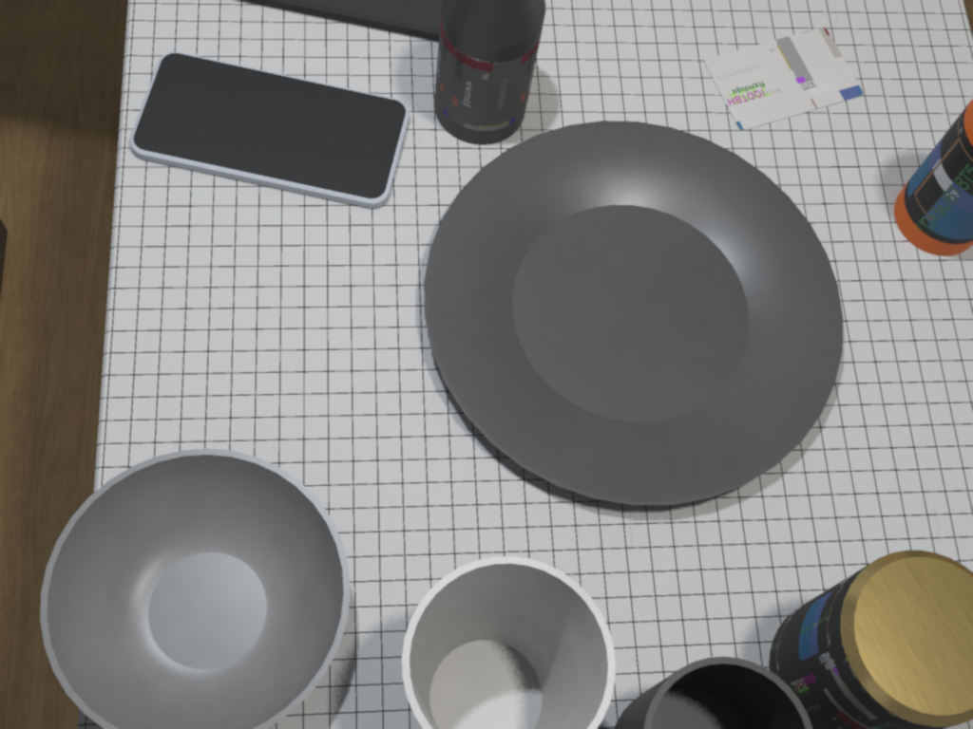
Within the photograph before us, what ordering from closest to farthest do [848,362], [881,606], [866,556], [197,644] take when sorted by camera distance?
[881,606] → [197,644] → [866,556] → [848,362]

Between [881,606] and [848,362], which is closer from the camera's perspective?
[881,606]

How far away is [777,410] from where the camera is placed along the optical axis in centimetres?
65.2

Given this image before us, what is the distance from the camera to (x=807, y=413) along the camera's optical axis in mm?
650

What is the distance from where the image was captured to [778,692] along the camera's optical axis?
532 millimetres

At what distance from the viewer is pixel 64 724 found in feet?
4.081

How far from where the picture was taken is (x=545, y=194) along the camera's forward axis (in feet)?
2.275

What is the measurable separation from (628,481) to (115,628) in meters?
0.262

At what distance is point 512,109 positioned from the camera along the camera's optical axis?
2.261ft

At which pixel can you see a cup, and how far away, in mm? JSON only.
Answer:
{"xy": [508, 650], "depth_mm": 599}

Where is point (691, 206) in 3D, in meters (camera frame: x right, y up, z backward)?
(0.118, 0.091, -0.702)

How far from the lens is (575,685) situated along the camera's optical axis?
537 millimetres

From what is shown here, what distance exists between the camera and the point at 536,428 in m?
0.636

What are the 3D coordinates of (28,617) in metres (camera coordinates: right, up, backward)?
(-0.480, -0.266, -1.281)

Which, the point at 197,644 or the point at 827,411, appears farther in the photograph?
the point at 827,411

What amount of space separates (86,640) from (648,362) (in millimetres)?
318

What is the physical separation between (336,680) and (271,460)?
117 mm

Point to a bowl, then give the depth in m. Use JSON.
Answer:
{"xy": [195, 595], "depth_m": 0.596}

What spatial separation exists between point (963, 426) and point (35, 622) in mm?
983
